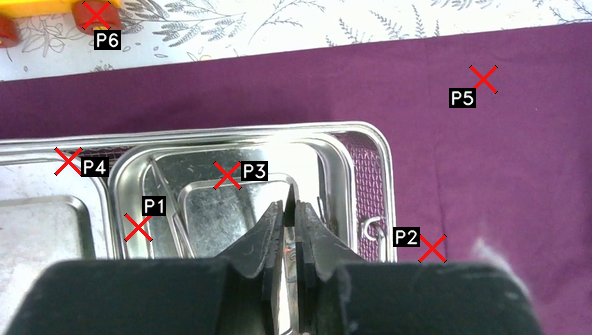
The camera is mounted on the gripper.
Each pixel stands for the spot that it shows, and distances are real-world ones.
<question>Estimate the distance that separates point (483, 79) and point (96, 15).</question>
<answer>0.326 meters</answer>
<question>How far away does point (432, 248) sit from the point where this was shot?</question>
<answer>0.293 meters</answer>
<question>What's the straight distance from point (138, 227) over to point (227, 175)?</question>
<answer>0.075 meters</answer>
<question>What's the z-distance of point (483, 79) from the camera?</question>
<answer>0.289 meters</answer>
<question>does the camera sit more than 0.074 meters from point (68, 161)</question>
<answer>yes</answer>
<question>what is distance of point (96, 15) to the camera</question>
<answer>0.193 meters</answer>
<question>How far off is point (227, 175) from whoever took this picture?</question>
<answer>0.240 meters</answer>
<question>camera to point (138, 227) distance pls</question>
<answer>0.221 meters</answer>
